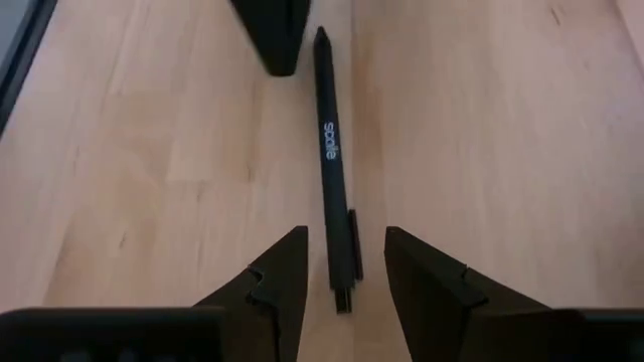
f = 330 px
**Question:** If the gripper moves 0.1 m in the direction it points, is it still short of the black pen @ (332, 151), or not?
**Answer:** no

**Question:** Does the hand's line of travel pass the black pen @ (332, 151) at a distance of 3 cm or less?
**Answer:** yes

